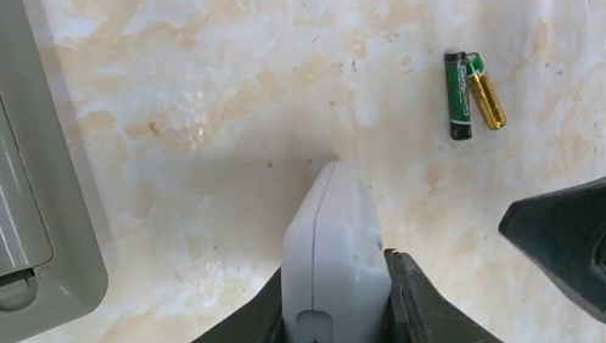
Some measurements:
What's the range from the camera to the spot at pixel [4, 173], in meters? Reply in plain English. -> The z-distance from the camera to the spot at pixel [4, 173] is 0.139 m.
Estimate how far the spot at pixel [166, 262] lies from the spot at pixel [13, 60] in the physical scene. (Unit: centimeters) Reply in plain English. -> The distance from the spot at pixel [13, 60] to the spot at pixel [166, 262] is 8.1 cm.
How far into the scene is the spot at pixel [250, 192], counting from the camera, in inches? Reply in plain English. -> Along the camera's viewing axis, the spot at pixel [250, 192] is 8.1 in out.
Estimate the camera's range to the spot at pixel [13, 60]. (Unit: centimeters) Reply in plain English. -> The spot at pixel [13, 60] appears at a camera distance of 14.3 cm.
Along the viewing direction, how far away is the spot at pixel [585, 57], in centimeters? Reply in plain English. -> The spot at pixel [585, 57] lies at roughly 32.4 cm from the camera.
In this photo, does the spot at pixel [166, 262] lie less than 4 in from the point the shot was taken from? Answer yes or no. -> no
